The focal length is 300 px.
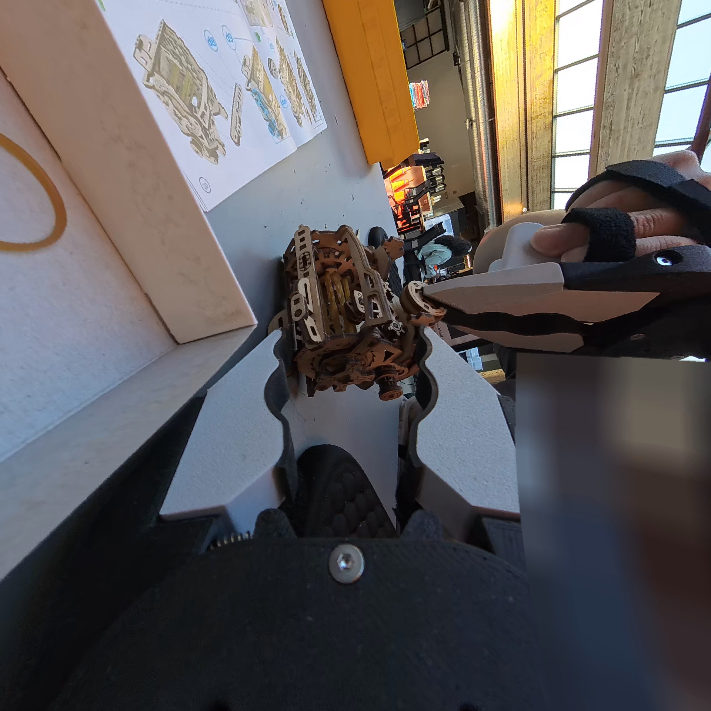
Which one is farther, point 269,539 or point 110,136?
point 110,136

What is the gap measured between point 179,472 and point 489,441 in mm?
76

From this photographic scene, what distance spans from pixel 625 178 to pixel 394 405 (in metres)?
0.310

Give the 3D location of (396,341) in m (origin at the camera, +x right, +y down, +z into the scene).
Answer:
(0.020, -0.007, 0.149)

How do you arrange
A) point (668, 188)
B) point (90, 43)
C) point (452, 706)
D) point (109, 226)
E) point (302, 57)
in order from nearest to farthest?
point (452, 706), point (90, 43), point (109, 226), point (668, 188), point (302, 57)

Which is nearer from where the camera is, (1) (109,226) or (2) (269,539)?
(2) (269,539)

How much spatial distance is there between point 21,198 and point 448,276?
3235mm

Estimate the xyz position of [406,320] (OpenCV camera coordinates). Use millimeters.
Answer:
(26, -18, 153)

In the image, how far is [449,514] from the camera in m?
0.066

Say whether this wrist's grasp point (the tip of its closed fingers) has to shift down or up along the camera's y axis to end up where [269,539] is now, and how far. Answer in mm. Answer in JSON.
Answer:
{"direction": "down", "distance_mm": 47}

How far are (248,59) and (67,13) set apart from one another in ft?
0.510

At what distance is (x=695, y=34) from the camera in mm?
3419

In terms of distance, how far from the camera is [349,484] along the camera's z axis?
0.572ft

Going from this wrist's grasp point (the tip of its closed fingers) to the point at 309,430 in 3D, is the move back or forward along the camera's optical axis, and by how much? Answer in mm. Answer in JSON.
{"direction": "forward", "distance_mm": 27}

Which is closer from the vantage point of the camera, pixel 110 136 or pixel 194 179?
pixel 110 136

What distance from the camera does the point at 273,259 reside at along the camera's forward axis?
17.8cm

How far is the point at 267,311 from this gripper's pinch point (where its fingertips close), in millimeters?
49

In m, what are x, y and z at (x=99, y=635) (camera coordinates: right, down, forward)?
(-0.039, 0.043, 0.046)

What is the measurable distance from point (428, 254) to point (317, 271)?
2991 mm

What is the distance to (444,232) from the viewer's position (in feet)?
9.623

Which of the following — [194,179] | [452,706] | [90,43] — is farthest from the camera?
[194,179]

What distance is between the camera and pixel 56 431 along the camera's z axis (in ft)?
0.219

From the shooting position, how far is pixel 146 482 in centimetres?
6.7

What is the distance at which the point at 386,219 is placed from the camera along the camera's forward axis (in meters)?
0.702

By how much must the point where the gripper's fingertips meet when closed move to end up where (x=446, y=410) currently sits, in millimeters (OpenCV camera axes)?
(27, 30, -67)

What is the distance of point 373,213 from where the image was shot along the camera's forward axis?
53.4cm

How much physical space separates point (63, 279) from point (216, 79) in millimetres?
144
